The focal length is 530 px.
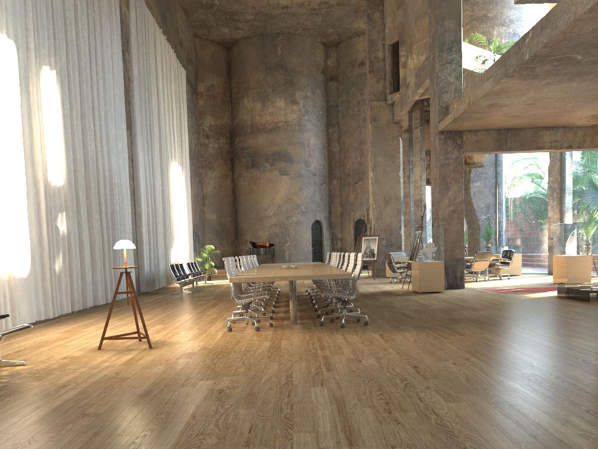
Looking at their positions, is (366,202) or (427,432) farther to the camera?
(366,202)

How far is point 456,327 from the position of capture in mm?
6924

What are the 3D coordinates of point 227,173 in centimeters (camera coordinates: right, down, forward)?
(-369, -259, 2794)

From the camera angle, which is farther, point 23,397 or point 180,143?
point 180,143

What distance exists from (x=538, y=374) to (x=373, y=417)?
1.77m

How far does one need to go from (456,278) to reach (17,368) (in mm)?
10392

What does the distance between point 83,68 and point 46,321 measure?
529 centimetres

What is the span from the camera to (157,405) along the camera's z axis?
3732 millimetres

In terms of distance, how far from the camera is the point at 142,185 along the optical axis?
15.4 metres

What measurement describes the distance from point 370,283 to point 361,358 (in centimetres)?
1164

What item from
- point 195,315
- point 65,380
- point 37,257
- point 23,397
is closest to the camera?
point 23,397

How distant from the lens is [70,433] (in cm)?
317

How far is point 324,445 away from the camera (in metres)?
2.82

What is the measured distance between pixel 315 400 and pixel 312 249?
23.5m

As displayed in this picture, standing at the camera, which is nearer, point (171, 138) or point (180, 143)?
point (171, 138)

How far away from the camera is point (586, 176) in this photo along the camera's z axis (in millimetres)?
32100

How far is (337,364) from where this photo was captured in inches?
192

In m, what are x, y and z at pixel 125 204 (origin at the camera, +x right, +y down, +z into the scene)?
(-4.36, -0.49, 13.56)

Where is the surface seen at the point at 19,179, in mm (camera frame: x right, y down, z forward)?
(-4317, -686, 8409)

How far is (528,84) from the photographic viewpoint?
9758 millimetres

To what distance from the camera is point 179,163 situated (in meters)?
20.8

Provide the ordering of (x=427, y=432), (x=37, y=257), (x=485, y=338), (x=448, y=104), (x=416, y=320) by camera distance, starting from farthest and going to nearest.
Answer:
1. (x=448, y=104)
2. (x=37, y=257)
3. (x=416, y=320)
4. (x=485, y=338)
5. (x=427, y=432)

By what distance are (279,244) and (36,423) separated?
23.2 metres
